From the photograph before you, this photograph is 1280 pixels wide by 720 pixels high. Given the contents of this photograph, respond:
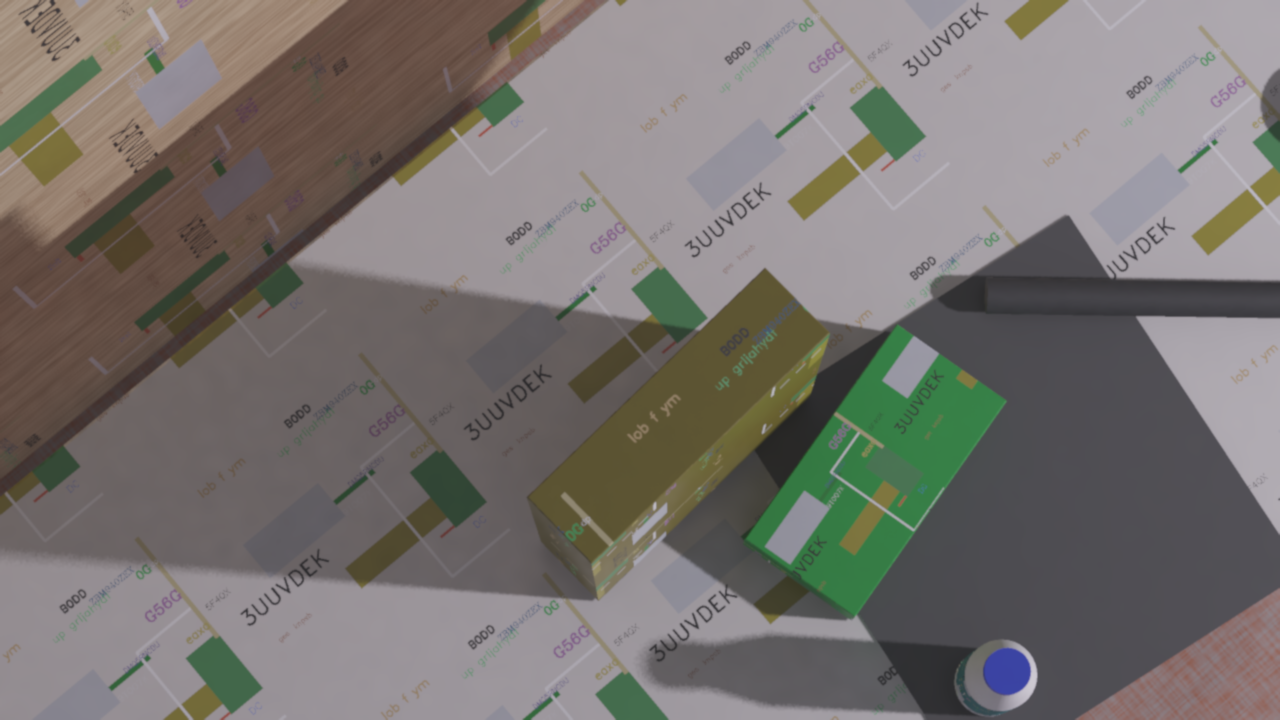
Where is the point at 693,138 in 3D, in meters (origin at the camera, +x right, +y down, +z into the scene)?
(0.037, -0.153, 2.655)

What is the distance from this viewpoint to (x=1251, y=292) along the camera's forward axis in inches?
102.82

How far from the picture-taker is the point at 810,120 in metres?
2.656

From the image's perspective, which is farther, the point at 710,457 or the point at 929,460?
the point at 929,460

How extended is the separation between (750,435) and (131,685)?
467 mm

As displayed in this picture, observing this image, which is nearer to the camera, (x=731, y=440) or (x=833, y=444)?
(x=731, y=440)

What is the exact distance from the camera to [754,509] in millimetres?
2620

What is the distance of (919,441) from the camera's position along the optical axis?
101.72 inches

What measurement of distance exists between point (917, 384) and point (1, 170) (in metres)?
0.626

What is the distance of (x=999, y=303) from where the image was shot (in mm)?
2613

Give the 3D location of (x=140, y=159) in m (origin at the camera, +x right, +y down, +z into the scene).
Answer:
(-0.357, -0.143, 2.743)

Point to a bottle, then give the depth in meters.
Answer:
(995,678), 2.458 meters

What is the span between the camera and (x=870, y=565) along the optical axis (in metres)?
2.573

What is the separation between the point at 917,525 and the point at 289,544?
428 millimetres

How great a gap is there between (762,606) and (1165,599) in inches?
10.78

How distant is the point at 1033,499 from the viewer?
2618 mm

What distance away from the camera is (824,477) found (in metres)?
2.581
